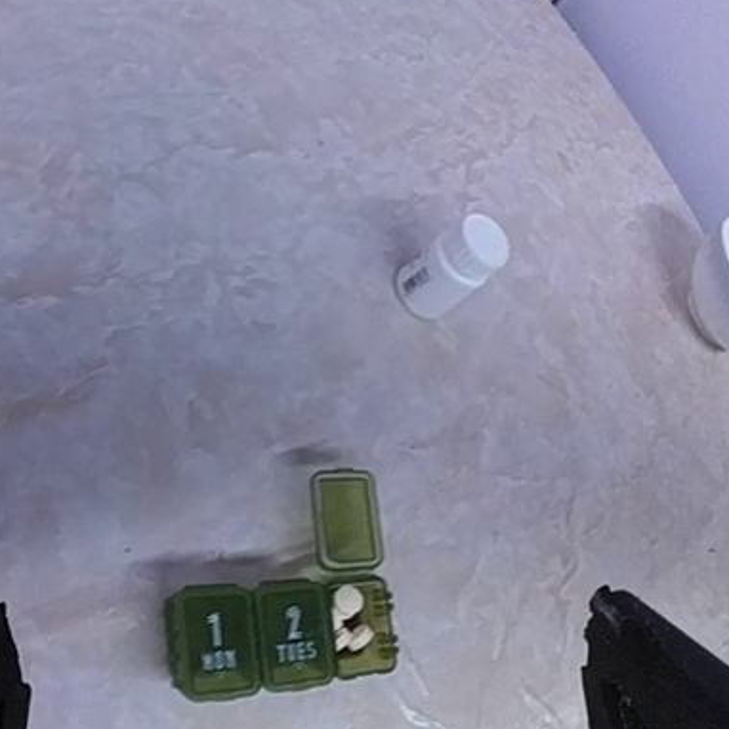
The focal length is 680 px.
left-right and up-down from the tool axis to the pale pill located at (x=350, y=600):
Right 0.02 metres and down 0.12 metres.
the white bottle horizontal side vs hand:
Right.
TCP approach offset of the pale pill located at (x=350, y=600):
0.11 metres.
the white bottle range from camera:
0.31 metres.
